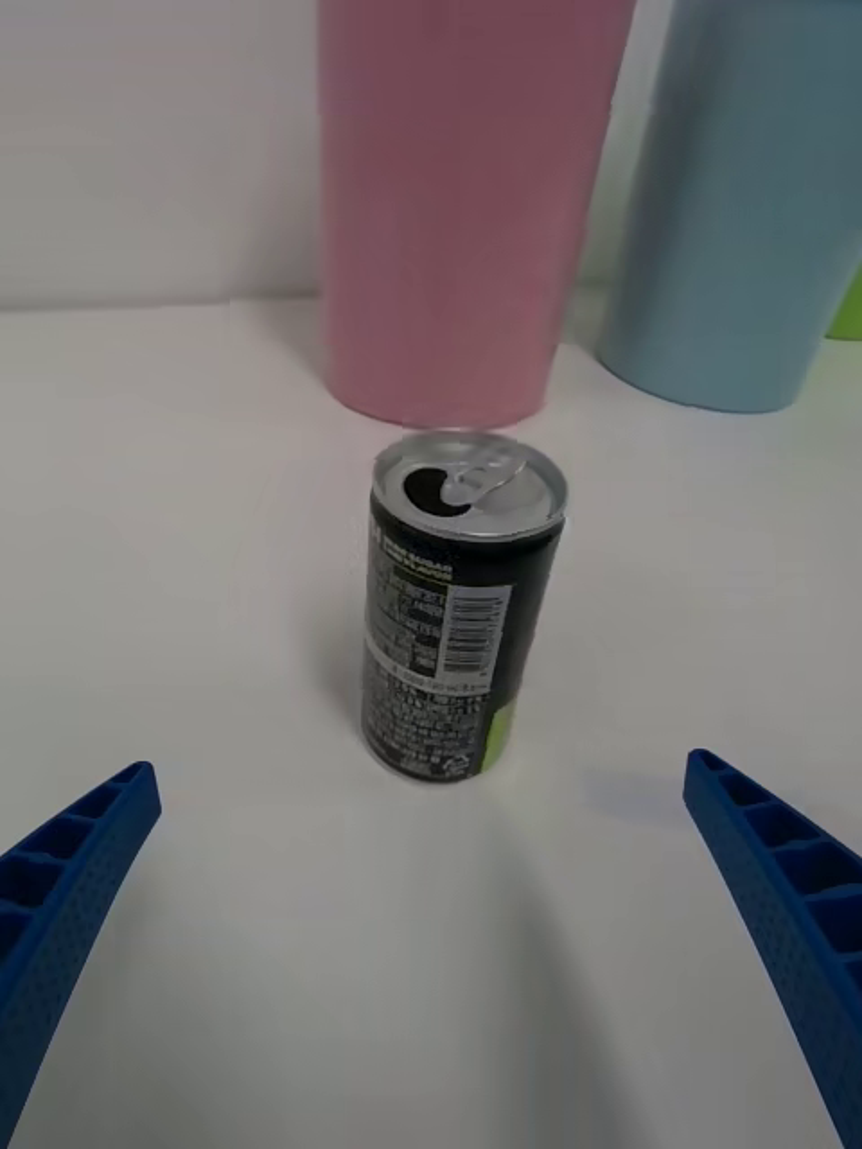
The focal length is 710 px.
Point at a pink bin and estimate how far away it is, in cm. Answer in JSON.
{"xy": [458, 182], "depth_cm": 33.7}
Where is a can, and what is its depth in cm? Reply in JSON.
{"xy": [458, 552], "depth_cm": 17.1}
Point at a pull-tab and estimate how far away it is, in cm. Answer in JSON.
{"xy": [474, 480], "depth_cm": 19.2}
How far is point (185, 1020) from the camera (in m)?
0.17
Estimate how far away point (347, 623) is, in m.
0.29
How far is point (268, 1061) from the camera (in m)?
0.17
